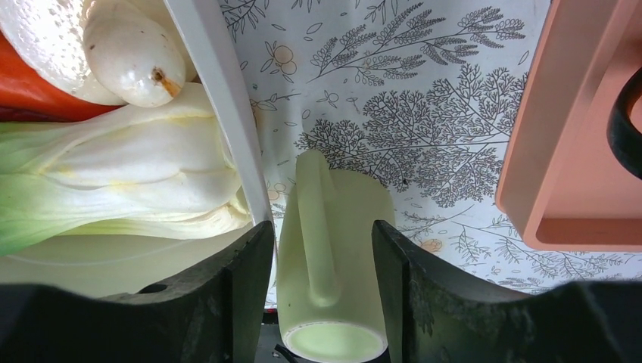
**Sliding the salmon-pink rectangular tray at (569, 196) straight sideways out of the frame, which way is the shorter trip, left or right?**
Right.

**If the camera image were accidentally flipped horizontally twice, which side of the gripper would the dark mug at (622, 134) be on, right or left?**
Right.

